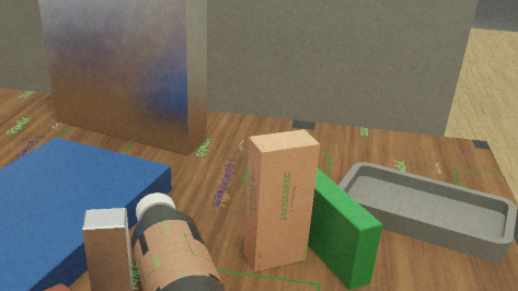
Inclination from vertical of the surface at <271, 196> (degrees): 0
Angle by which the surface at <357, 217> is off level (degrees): 1
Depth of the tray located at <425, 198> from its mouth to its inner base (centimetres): 1
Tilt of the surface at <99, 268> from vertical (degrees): 0
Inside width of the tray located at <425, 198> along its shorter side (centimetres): 6
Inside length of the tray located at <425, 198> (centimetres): 13
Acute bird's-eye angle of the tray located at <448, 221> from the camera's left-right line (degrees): 26
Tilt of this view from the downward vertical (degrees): 63
